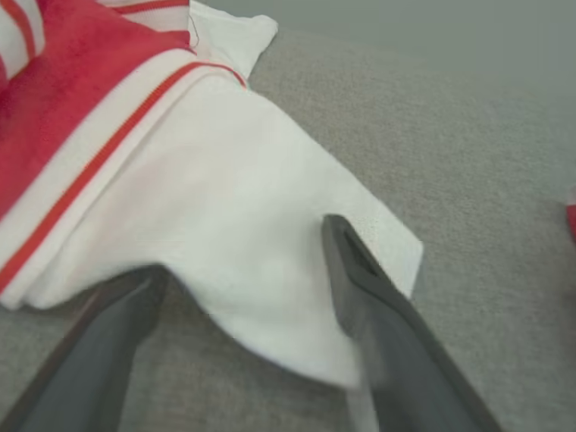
[request] I'm trying to figure out if the point at (84, 101) or the point at (540, 196) is closer to the camera. Which? Answer in JSON.
[reply] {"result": "point at (84, 101)"}
[request] In this picture, how far from the camera is the point at (23, 380) in cm? Answer in JSON.
[reply] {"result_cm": 8.3}
[request] Which one is less deep in the scene, the point at (480, 251) or the point at (57, 189)? Answer in JSON.
[reply] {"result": "point at (57, 189)"}
[request] Tell me the distance between the camera and the point at (76, 383). [cm] Answer in JSON.
[reply] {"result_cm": 5.9}
[request] Tell me the distance from the viewpoint to the point at (480, 217). [cm] Answer in JSON.
[reply] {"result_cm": 16.7}
[request] How far is the point at (480, 251) located from the point at (540, 196) in cm? Answer in JSON.
[reply] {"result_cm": 6.1}
